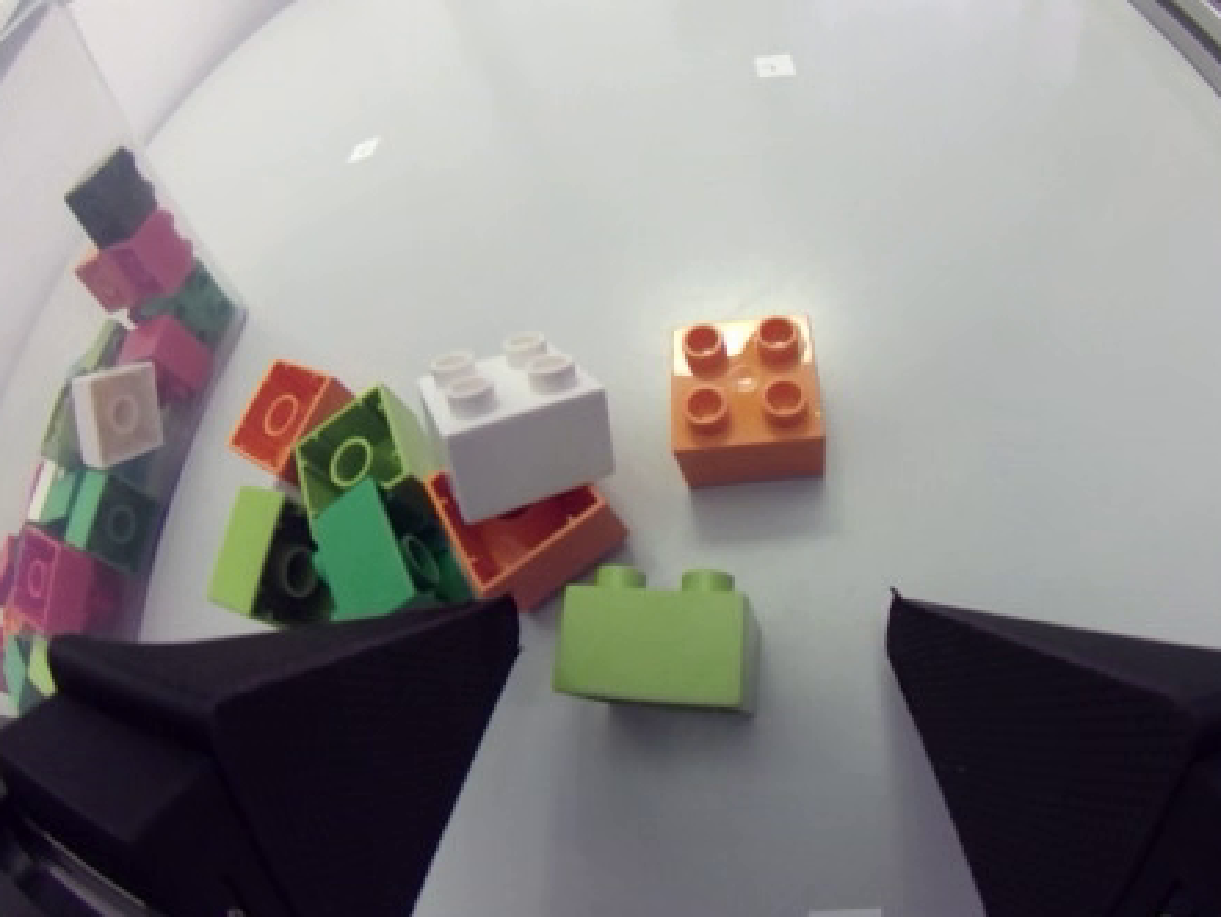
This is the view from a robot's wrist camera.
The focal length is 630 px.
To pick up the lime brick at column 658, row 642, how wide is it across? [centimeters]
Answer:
2.0 centimeters
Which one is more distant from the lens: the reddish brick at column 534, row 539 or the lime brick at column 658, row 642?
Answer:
the reddish brick
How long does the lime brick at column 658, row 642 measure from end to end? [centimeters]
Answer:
3.3 centimeters
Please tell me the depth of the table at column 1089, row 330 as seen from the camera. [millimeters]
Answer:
145 millimeters
